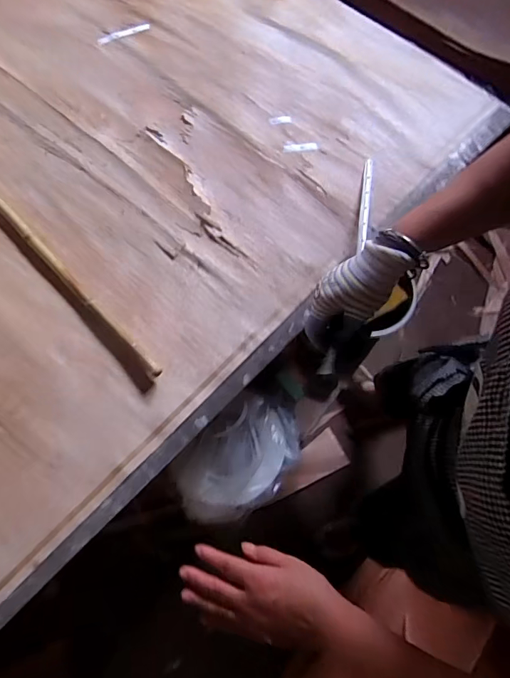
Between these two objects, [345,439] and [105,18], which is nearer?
[105,18]

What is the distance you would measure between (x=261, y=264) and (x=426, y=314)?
3.567ft

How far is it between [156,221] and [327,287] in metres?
0.321

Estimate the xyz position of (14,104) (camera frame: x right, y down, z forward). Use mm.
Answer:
(-404, -394, 696)

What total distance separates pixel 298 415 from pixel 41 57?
77.6 cm

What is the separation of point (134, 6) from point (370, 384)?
1088 millimetres

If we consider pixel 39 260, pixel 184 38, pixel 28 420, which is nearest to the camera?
pixel 28 420

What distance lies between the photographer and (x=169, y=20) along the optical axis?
2.531 feet

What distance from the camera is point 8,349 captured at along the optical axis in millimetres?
568

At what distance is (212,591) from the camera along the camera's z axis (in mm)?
449

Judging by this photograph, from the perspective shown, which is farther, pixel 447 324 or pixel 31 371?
pixel 447 324

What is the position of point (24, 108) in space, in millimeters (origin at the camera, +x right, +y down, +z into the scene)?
(-385, -386, 693)

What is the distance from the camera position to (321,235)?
0.649 m

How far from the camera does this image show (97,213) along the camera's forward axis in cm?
63.8

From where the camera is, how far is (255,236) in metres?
0.638

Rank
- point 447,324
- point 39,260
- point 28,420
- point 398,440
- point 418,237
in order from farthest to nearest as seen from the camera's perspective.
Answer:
point 447,324, point 398,440, point 39,260, point 28,420, point 418,237

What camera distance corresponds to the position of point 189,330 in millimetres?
596

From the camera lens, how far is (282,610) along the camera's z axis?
0.417 metres

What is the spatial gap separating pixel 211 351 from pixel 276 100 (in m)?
0.459

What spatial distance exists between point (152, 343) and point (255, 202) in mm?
271

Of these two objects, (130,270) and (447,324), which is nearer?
(130,270)

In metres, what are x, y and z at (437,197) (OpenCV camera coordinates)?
(0.182, -0.142, 0.426)

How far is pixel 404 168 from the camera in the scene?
2.286 ft
